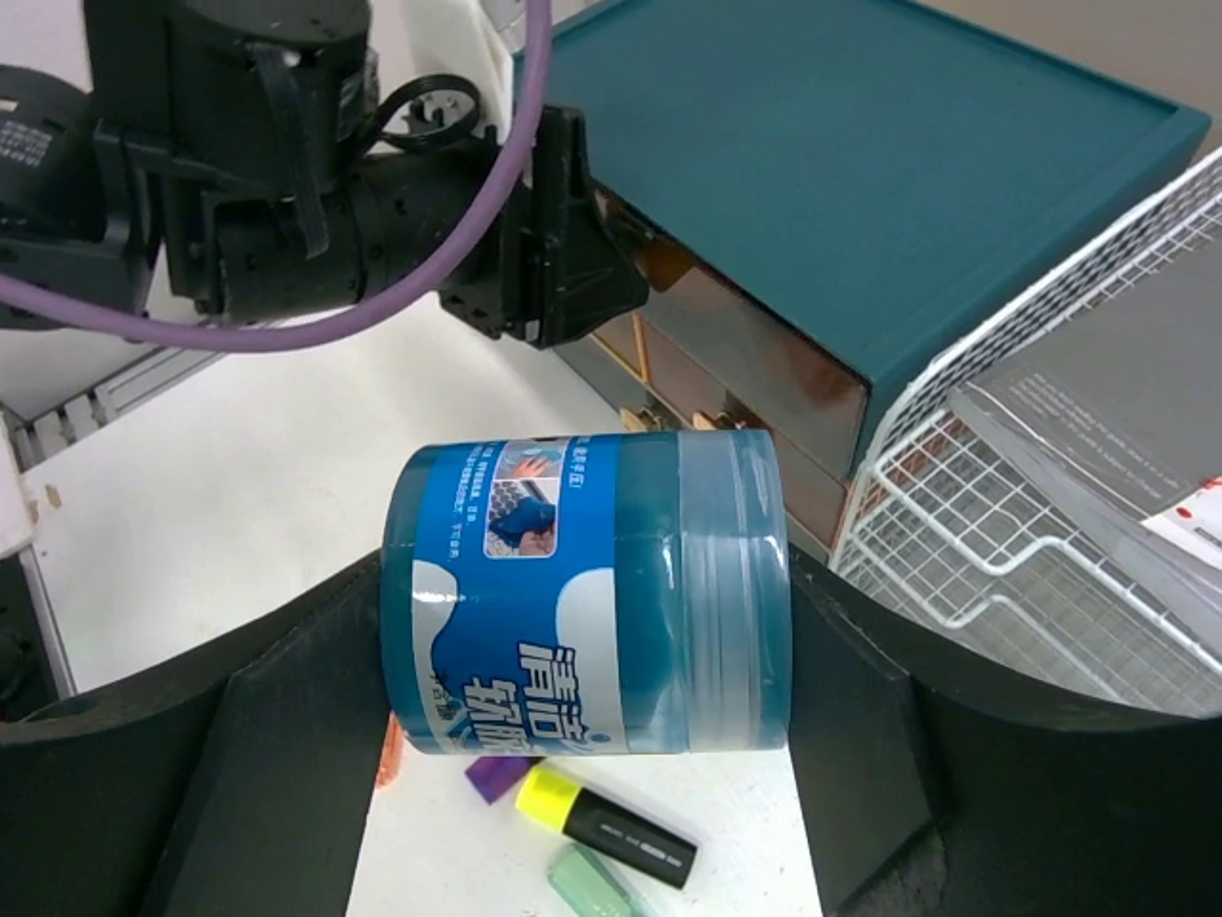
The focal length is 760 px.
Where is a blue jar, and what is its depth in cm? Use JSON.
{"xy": [573, 554], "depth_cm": 11.9}
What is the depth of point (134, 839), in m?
0.065
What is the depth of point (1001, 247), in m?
0.323
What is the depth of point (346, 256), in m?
0.270
